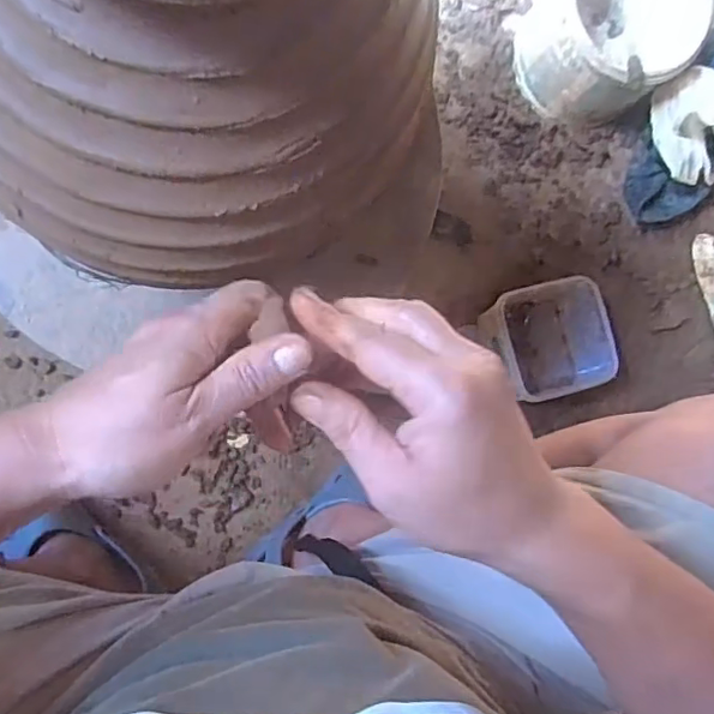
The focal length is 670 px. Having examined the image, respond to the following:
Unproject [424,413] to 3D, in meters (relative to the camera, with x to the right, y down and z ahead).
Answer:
(0.028, 0.027, 0.290)

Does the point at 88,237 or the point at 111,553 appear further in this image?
the point at 111,553

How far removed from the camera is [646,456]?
0.486m

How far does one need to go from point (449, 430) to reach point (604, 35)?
844 millimetres

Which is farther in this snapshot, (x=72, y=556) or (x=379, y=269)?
(x=72, y=556)

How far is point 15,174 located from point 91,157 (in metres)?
0.048

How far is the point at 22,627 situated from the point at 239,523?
0.394 metres

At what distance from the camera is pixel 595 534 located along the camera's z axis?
1.030 ft

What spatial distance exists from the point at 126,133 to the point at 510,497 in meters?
0.233

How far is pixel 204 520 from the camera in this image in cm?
77.0

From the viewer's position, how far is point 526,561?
1.008 ft

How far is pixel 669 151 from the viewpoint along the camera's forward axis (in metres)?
0.861

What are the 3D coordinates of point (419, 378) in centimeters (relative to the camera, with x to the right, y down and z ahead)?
(2.5, 1.3, 29.1)

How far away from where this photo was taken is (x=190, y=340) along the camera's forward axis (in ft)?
0.970

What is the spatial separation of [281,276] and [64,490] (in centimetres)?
29.1

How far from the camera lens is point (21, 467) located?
10.47 inches

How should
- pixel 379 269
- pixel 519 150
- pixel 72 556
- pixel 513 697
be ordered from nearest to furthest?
1. pixel 513 697
2. pixel 379 269
3. pixel 72 556
4. pixel 519 150

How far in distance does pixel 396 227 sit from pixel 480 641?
0.328 m

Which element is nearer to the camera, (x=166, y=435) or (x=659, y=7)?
(x=166, y=435)

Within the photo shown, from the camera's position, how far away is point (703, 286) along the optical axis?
37.07 inches

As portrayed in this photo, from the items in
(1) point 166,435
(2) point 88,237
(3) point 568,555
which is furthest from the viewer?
(2) point 88,237

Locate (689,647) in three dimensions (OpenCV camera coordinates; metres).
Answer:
(0.163, 0.147, 0.324)

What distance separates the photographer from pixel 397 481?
0.296 metres
